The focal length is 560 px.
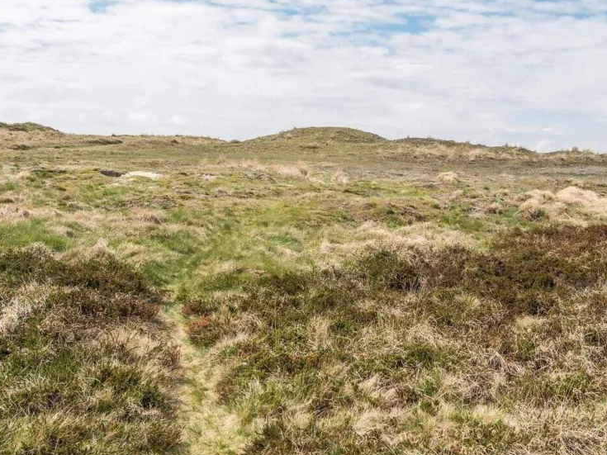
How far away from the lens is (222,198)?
1106 inches

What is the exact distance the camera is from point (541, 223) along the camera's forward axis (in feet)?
75.0

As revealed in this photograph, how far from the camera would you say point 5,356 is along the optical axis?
11047 millimetres

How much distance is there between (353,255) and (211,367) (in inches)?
280

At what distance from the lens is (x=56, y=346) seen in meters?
11.5

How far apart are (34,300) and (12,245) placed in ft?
14.0

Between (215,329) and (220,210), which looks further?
(220,210)

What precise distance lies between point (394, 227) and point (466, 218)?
3769 millimetres

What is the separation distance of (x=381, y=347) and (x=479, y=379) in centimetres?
230

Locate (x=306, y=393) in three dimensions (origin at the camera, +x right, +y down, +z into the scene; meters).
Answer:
(0.16, 2.87, 10.08)

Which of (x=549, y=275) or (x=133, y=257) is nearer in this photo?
(x=549, y=275)

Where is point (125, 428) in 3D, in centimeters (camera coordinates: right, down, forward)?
(-251, 295, 913)

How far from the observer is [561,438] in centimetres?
753

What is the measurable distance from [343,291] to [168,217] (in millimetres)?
10256

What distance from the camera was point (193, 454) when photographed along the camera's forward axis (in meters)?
8.94

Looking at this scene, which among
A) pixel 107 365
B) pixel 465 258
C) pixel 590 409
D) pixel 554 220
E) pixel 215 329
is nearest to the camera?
pixel 590 409

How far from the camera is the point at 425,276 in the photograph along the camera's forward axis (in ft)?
50.7

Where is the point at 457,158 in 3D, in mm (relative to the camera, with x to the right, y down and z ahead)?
(20228, -8875, 69914)

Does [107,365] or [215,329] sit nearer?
[107,365]

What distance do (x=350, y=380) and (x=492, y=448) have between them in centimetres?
322

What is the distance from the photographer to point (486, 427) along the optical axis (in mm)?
8352

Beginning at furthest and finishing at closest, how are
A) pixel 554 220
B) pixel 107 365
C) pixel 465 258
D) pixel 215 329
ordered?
1. pixel 554 220
2. pixel 465 258
3. pixel 215 329
4. pixel 107 365

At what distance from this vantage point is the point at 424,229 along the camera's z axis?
21.0 meters
